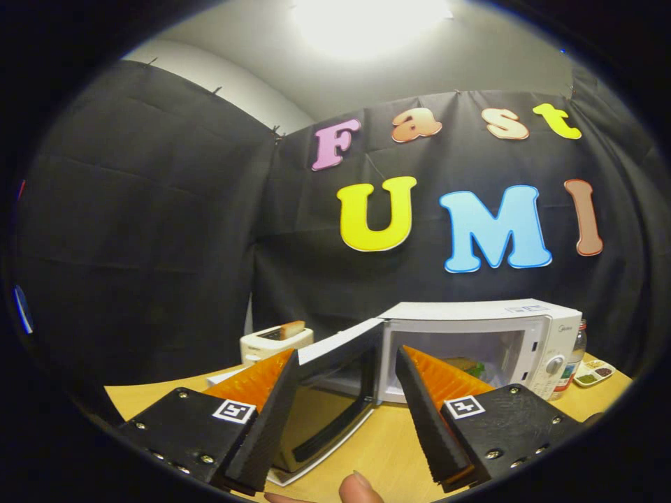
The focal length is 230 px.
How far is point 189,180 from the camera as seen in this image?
78.4 cm

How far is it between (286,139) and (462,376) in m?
1.439

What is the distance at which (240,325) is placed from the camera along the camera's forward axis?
3.034 ft

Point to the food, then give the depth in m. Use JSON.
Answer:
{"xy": [468, 365], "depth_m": 0.398}

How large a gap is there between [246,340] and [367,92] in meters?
2.488

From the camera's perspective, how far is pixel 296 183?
104.4cm

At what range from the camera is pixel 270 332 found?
548mm

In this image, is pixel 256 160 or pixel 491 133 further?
pixel 256 160

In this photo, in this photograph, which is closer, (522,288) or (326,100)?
(522,288)

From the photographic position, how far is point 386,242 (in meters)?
0.759

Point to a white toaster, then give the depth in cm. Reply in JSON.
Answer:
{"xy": [275, 342], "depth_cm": 46.0}

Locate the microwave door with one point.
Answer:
(330, 391)

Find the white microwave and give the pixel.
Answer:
(487, 342)

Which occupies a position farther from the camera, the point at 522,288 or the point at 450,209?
the point at 450,209

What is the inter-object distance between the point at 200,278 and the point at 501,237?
1.091 metres

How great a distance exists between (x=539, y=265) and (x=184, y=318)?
1.250 meters

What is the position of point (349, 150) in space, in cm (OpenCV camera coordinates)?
(5.7, -53.4, 95.9)

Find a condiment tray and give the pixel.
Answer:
(595, 372)

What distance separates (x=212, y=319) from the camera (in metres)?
0.824

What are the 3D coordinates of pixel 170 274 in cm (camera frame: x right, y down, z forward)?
(-63.3, 9.4, 71.1)

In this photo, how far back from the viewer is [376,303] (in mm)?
747

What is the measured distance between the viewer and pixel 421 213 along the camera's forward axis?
2.350 feet
